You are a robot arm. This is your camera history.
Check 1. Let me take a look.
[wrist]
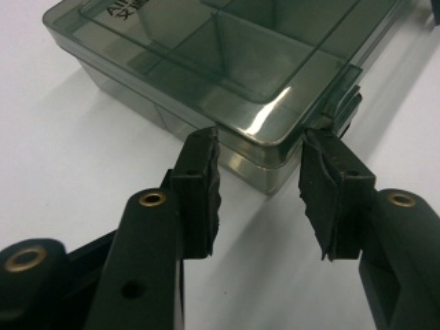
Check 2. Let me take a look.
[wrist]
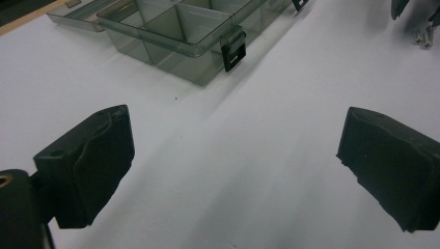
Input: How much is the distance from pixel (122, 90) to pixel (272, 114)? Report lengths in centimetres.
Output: 13.4
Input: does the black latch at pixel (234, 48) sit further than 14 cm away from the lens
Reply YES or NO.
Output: YES
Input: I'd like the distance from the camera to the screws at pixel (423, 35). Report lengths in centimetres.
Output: 20.1
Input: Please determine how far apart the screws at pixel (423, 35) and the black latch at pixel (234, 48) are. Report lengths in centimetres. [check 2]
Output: 17.4
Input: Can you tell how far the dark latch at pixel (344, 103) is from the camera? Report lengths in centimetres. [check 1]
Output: 9.8
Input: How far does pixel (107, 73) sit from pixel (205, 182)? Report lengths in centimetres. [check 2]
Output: 15.8
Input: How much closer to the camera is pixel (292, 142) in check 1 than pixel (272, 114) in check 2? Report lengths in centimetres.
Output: 7.5
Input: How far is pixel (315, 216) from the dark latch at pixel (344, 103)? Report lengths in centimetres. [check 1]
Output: 4.0
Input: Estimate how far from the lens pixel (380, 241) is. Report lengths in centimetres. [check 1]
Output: 6.5
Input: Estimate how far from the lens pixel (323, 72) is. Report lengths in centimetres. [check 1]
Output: 9.7
